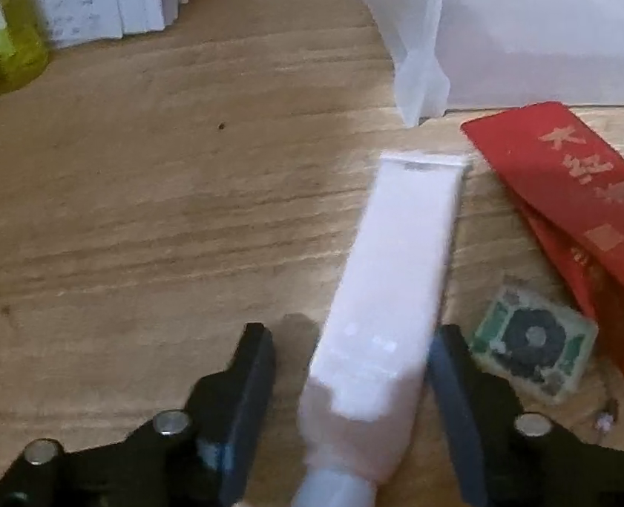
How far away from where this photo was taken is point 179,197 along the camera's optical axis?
164 millimetres

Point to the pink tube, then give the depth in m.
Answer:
(392, 293), 0.133 m

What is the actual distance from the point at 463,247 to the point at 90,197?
143 mm

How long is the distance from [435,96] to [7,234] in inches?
7.33

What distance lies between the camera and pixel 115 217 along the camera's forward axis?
6.32 inches

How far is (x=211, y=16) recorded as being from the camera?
0.240 m

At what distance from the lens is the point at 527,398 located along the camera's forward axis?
0.119 metres

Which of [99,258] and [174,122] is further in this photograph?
[174,122]

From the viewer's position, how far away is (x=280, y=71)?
20.5cm

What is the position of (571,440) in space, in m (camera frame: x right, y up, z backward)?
(0.045, -0.035, -0.067)

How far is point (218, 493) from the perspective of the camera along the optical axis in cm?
6.5

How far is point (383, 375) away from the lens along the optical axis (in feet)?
0.387

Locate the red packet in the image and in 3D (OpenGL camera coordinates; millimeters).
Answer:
[614,234], at (88, 4, -112)

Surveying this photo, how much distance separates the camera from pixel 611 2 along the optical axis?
0.133 metres

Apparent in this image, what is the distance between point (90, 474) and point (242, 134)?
0.145m

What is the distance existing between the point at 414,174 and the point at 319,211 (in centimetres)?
3.7

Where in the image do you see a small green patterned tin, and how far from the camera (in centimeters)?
(533, 341), 11.8 centimeters

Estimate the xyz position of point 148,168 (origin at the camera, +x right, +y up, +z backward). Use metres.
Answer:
(-0.066, 0.033, -0.173)

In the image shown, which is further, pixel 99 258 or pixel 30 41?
pixel 30 41

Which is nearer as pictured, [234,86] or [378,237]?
[378,237]
